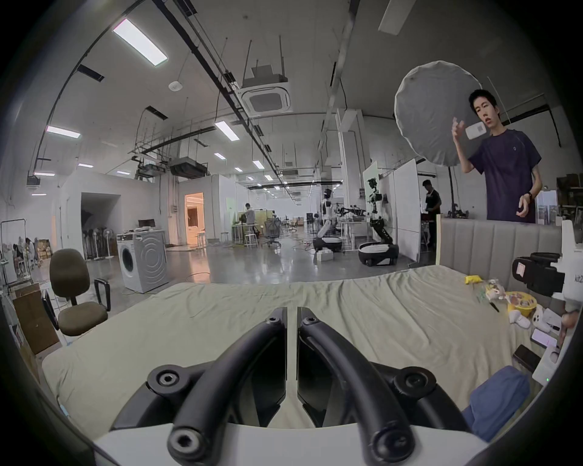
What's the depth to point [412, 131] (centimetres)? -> 93.1
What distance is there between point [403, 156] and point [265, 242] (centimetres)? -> 783.2
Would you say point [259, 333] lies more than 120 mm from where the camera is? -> no
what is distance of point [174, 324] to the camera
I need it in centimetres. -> 55.0
